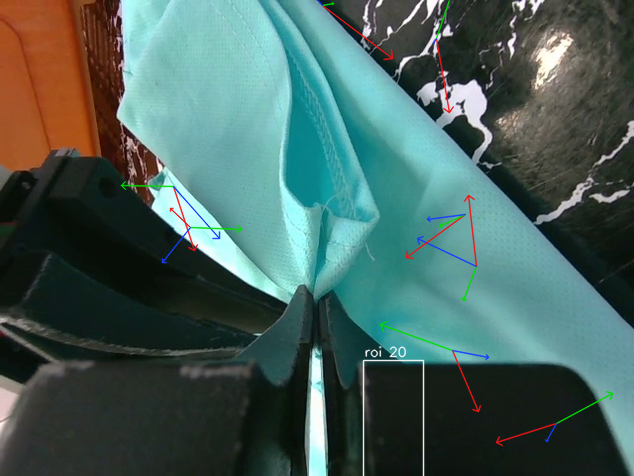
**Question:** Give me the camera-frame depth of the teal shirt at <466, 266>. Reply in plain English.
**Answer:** From where the picture was taken, the teal shirt at <466, 266> is about 12.5 centimetres away.

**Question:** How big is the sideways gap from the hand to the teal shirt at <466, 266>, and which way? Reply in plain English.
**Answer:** The left/right displacement of the teal shirt at <466, 266> relative to the tool tip is 4.9 centimetres to the right.

